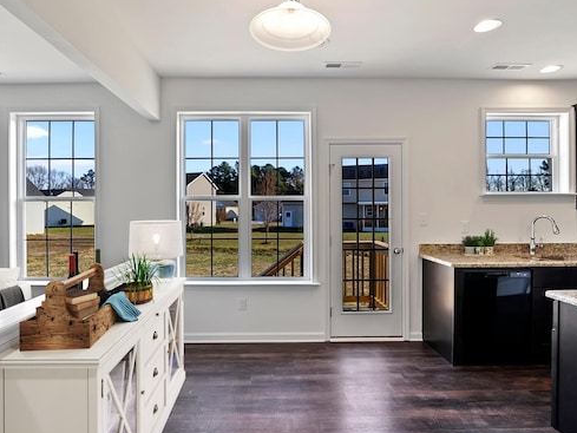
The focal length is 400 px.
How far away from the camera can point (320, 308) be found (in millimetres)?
4051

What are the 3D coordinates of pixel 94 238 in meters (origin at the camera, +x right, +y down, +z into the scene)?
(-1.97, 0.23, 3.91)

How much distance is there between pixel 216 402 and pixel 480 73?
3778 millimetres

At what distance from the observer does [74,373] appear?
145 centimetres

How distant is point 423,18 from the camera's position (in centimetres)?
275

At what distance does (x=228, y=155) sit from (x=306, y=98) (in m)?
0.98

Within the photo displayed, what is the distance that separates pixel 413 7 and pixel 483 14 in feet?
1.70

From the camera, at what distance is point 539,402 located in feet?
9.55

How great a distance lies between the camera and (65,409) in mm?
1454

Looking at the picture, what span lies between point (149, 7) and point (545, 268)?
148 inches

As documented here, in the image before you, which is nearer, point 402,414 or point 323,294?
point 402,414

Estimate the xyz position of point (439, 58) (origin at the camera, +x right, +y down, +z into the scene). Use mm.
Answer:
(1311, -1383, 3530)

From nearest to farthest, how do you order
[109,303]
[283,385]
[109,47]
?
[109,303] → [109,47] → [283,385]

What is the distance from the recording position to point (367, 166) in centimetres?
406

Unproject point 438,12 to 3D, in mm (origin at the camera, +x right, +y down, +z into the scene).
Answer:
(987, -1355, 2673)

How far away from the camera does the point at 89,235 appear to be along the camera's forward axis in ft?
13.2

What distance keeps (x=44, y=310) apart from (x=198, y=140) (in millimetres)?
2775

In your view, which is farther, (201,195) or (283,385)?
(201,195)

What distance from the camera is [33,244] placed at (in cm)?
400

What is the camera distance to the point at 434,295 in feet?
12.7

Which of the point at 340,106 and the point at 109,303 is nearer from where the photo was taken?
the point at 109,303

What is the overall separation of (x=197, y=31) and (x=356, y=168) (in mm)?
2009

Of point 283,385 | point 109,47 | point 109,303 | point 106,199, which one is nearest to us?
point 109,303
